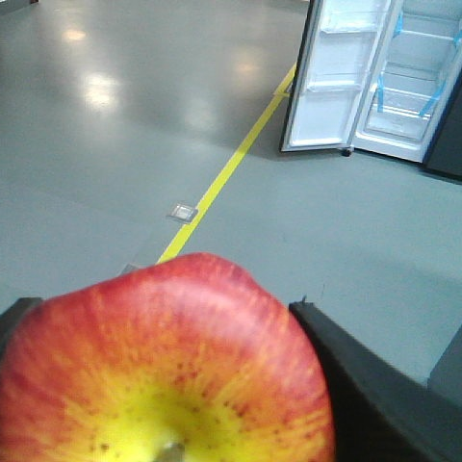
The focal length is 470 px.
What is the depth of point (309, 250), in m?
1.91
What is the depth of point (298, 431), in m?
0.08
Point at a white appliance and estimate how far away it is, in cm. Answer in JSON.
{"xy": [379, 62], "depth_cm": 220.3}
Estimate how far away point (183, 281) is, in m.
0.09
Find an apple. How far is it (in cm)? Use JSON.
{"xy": [174, 361], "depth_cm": 8.6}
